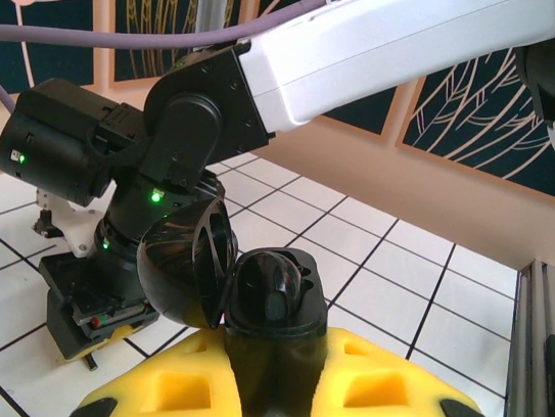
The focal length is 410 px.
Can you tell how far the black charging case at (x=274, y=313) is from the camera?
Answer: ~7.2 cm.
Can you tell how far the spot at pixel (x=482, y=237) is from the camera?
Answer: ~72.9 cm.
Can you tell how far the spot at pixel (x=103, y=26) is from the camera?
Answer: ~64.7 cm.
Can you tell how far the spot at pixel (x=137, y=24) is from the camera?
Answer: ~70.4 cm.
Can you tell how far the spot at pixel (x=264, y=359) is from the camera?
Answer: ~7.1 cm.
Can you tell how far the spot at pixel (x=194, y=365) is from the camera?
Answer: ~7.0 cm.
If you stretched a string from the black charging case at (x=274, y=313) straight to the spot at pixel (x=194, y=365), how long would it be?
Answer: ~1.6 cm.
